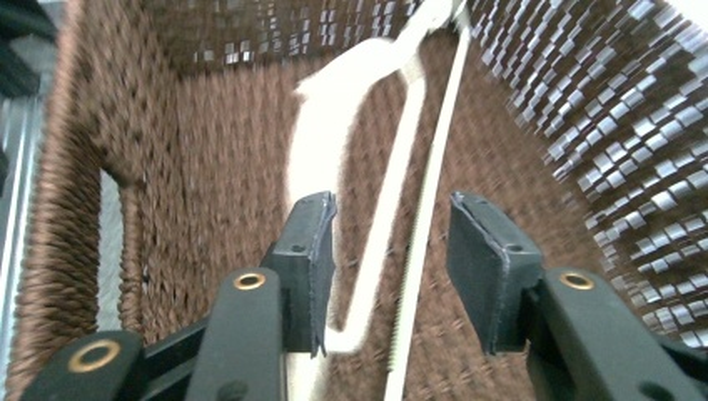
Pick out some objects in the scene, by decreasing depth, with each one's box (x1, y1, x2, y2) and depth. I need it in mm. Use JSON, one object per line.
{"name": "white plastic strip", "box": [384, 27, 471, 401], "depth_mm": 228}
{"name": "brown wicker basket", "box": [7, 0, 708, 399], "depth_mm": 226}

